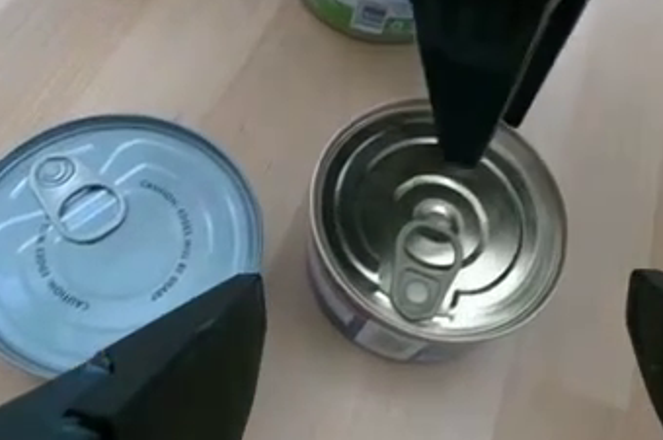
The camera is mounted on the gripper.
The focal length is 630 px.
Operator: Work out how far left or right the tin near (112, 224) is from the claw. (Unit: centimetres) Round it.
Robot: Left 9 centimetres.
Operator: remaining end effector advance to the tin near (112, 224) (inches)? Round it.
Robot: 3 inches.
